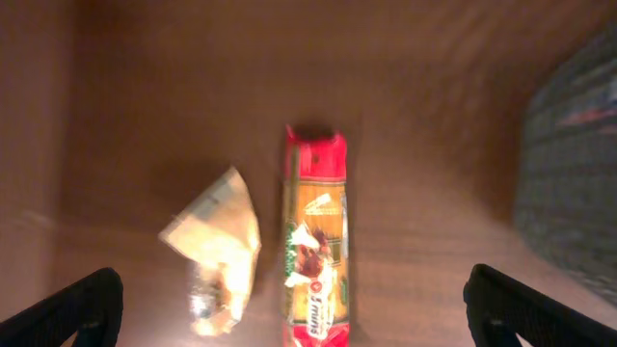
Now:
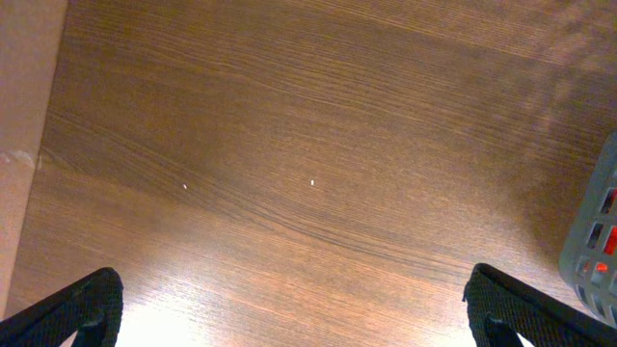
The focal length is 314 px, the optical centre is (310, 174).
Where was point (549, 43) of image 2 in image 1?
[462, 31]
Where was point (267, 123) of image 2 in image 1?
[235, 147]
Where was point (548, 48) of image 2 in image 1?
[462, 35]
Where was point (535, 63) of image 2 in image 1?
[455, 50]
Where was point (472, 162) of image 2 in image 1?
[420, 145]
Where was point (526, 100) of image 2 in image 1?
[455, 83]
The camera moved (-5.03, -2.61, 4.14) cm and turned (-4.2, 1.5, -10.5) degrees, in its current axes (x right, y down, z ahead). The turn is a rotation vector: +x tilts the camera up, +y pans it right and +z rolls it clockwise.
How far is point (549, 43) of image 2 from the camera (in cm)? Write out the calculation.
Match in image 1: (462, 31)
Lens distortion: small
Corrected for the turn = (462, 31) rotated by (4.2, -1.5, 10.5) degrees = (483, 35)
Shift in x = 483 - 549 = -66 px
Pixels from centre = 483 - 310 = 173 px
Depth = (focal length * move right - pixels from centre * move ahead) / shift = (314 * (-5.03) - 173 * 4.14) / (-66) = (-1579.42 - 716.22) / (-66) = -2295.64 / (-66) = 34.8 cm
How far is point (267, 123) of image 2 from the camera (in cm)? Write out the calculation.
Match in image 1: (235, 147)
Lens distortion: small
Corrected for the turn = (235, 147) rotated by (4.2, -1.5, 10.5) degrees = (234, 109)
Shift in x = 234 - 267 = -33 px
Pixels from centre = 234 - 310 = -76 px
Depth = (focal length * move right - pixels from centre * move ahead) / shift = (314 * (-5.03) - (-76) * 4.14) / (-33) = (-1579.42 - (-314.64)) / (-33) = -1264.78 / (-33) = 38.3 cm
